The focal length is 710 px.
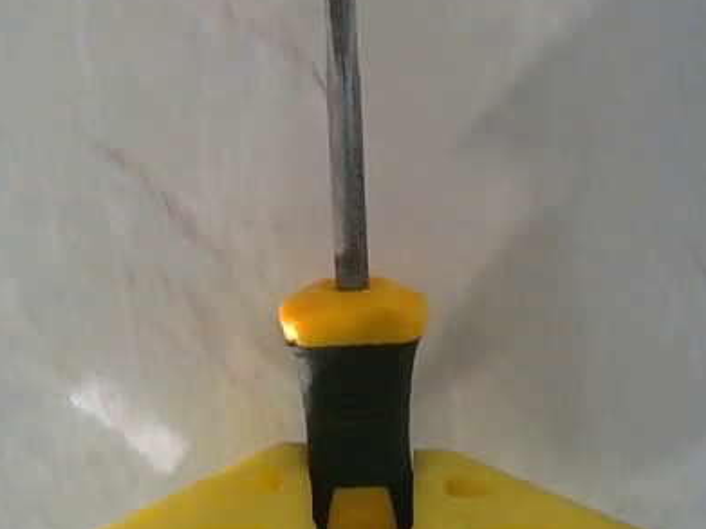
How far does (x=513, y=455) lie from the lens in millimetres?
100

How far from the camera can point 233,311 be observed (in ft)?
0.317

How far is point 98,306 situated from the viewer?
0.097 m

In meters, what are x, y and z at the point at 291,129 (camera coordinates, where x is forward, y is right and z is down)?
(0.089, -0.008, -0.017)

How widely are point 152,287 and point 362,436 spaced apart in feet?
0.117

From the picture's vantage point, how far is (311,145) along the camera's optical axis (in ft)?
0.295

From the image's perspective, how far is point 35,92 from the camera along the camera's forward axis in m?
0.090

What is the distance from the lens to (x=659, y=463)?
9.9 centimetres

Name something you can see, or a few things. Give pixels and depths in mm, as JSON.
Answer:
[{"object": "yellow-and-black screwdriver", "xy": [358, 374], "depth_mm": 79}]

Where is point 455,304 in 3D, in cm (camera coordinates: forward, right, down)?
(9.5, 1.4, 0.5)

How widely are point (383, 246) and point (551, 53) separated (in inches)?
1.26

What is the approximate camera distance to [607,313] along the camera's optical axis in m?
0.094

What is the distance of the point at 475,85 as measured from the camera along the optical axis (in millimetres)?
87

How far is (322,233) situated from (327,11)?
1.10 inches

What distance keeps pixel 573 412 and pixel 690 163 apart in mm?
37
